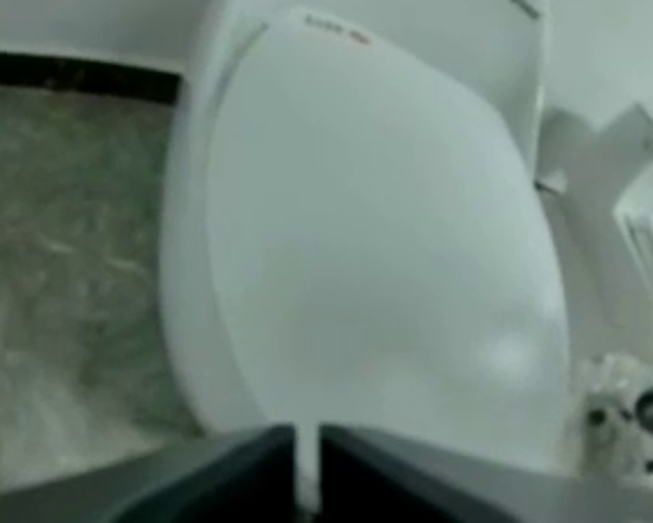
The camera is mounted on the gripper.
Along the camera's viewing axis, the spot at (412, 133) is 26.9 cm out.
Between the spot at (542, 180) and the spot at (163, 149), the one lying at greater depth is the spot at (542, 180).
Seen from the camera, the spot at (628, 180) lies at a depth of 74.4 cm.
